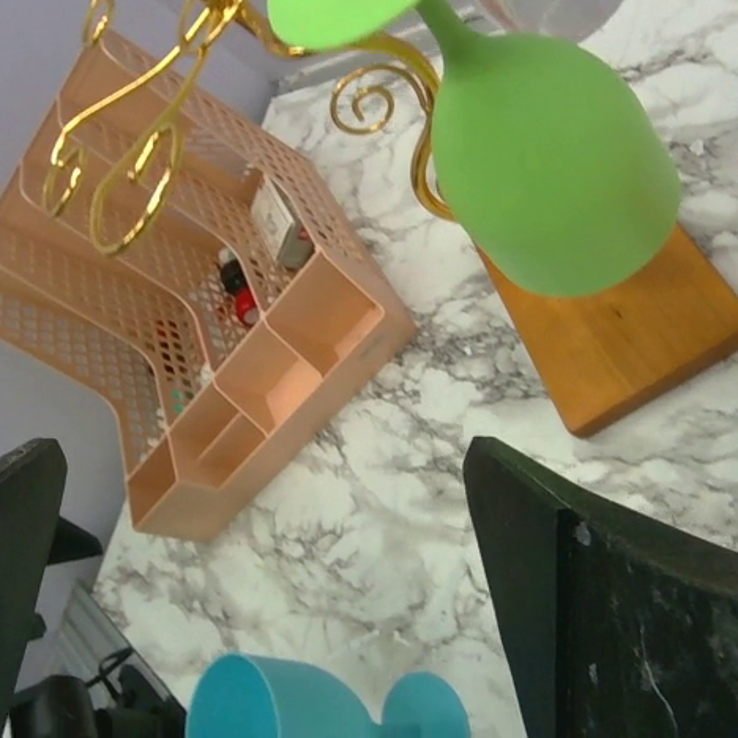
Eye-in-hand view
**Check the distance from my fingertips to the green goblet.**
approx. 0.156 m

